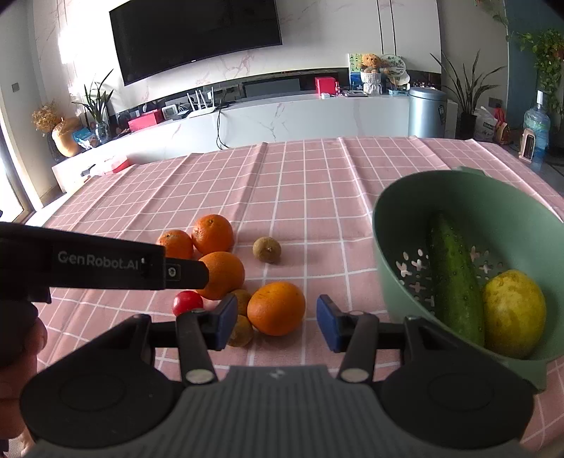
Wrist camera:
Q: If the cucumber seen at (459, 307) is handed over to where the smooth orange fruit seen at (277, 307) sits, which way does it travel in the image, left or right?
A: left
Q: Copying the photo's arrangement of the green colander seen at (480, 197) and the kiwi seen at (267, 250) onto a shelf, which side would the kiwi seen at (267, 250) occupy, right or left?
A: left
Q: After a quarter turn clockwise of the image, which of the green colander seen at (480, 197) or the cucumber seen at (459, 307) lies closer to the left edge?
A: the cucumber
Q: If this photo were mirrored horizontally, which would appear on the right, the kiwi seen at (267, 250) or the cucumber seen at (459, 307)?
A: the kiwi
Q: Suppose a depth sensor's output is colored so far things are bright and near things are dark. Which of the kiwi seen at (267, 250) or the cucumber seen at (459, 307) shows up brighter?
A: the kiwi
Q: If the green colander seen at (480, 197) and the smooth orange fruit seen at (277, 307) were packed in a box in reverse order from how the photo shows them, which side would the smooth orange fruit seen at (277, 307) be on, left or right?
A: right
